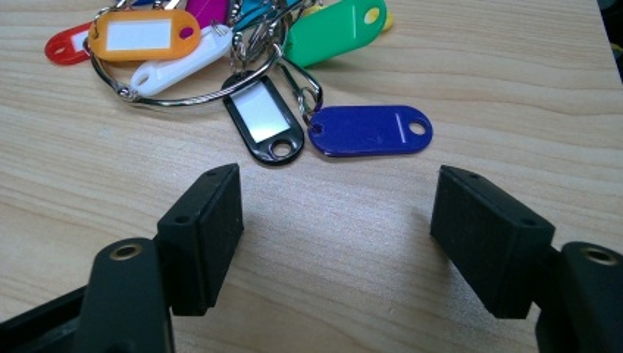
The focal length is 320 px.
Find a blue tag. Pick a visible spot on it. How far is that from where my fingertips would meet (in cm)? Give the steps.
Where the fingertips would meet: pixel (336, 195), depth ≈ 11.2 cm
Blue tag: pixel (376, 130), depth ≈ 12.3 cm
Forward = object depth - fingertip depth = 12.3 - 11.2 = 1.1 cm
Right of the fingertips ≈ 1.7 cm
Down from the fingertips ≈ -2.4 cm
Straight-line distance = √(forward² + right² + down²) = √(1.1² + 1.7² + (-2.4)²) = 3.1 cm
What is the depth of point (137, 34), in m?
0.135
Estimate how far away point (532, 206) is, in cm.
11.3
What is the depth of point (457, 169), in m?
0.088
